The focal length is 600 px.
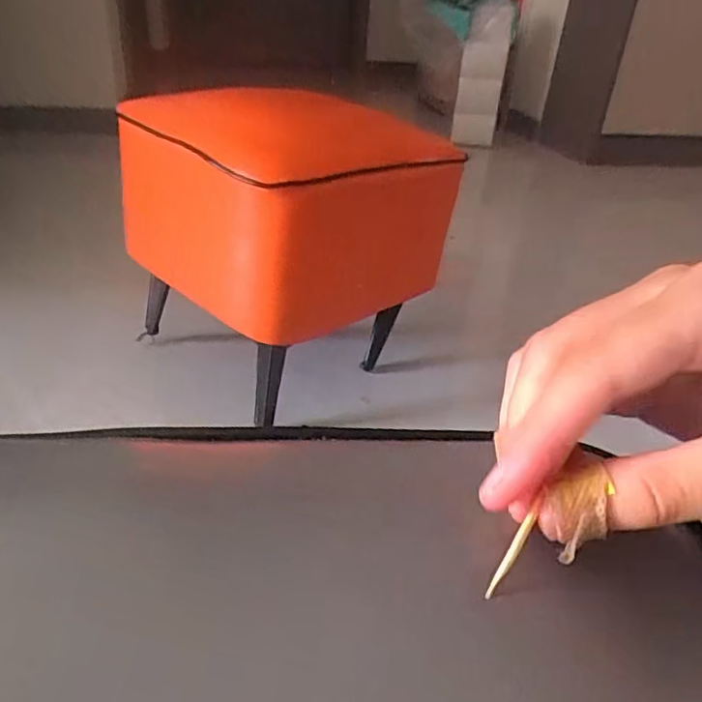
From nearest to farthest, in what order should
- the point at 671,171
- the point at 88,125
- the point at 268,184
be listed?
1. the point at 268,184
2. the point at 88,125
3. the point at 671,171

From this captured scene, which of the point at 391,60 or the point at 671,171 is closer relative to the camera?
the point at 671,171

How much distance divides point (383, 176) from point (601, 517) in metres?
0.442

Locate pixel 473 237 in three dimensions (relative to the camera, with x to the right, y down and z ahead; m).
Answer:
(0.360, -0.335, 1.774)

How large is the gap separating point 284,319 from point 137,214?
0.198m

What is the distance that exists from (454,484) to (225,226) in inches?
14.28

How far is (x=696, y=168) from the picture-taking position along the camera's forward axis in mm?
1591

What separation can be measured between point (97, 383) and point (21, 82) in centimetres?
96.4

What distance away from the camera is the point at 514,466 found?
143 mm

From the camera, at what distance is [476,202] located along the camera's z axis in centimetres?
173.1

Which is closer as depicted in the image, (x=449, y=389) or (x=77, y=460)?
(x=77, y=460)

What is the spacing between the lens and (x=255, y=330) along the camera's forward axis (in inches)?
21.88

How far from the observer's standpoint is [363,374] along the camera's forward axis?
0.732 metres

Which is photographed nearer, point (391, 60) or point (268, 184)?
point (268, 184)

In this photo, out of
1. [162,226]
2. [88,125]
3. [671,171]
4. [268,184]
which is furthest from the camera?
[671,171]

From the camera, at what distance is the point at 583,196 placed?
1646 mm

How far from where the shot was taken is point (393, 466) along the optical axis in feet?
0.722

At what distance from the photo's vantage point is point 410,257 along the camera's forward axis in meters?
0.633

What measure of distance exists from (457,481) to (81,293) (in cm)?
75.3

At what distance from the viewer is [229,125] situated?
0.537 m

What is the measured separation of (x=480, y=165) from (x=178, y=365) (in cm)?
123.2

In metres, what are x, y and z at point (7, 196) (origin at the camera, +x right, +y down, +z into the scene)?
(-0.872, -0.391, 1.528)

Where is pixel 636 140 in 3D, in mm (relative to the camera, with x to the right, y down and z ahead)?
(706, -519, 1487)
